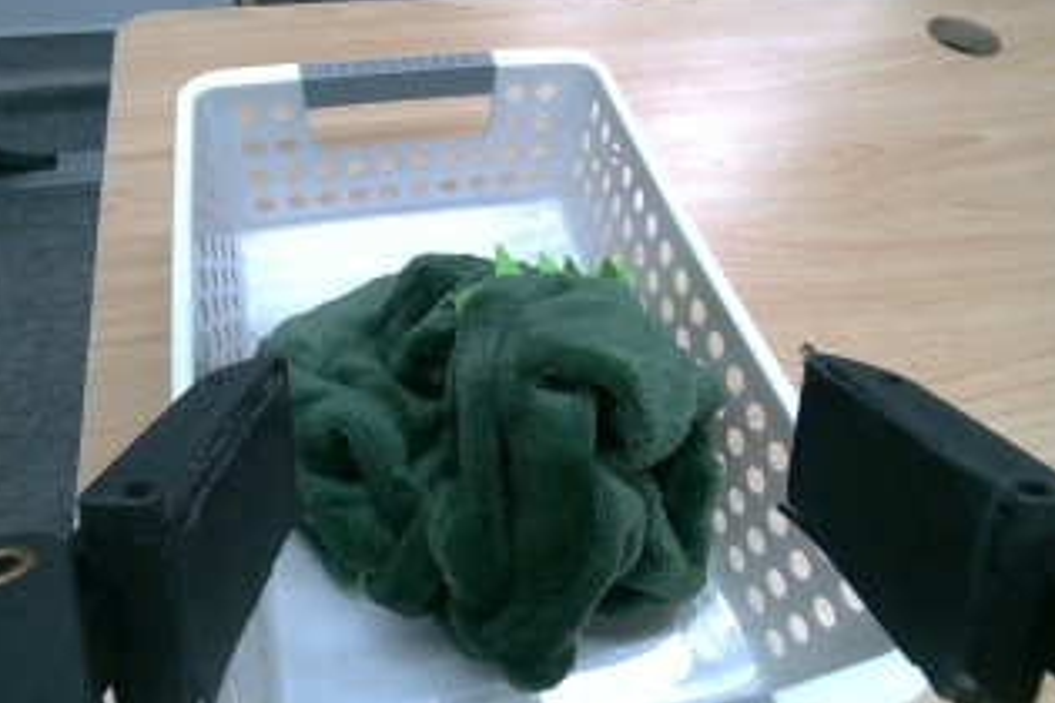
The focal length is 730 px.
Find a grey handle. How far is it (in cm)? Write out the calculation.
Location: (450, 75)
Edge pixels: (303, 87), (493, 72)
Span in pixels = √((493 − 303)² + (87 − 72)²) = 191 px
Real span ≈ 7.8 cm
Depth = focal length × real span / span in pixels = 730 × 7.8 / 191 = 29.8 cm
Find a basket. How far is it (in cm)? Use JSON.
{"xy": [768, 667], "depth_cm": 22.7}
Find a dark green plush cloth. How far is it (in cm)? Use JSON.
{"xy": [510, 473], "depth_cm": 17.9}
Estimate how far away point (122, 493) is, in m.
0.07
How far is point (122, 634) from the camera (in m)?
0.07
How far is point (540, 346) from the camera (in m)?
0.17
